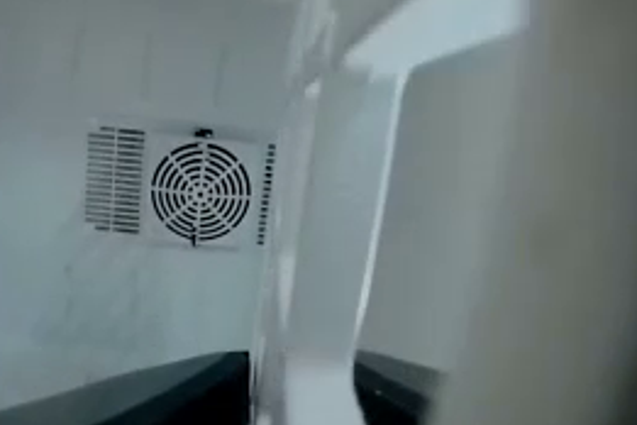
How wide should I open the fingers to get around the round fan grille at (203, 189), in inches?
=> Approximately 3.0 in.
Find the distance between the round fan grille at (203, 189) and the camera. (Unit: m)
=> Approximately 0.258 m.
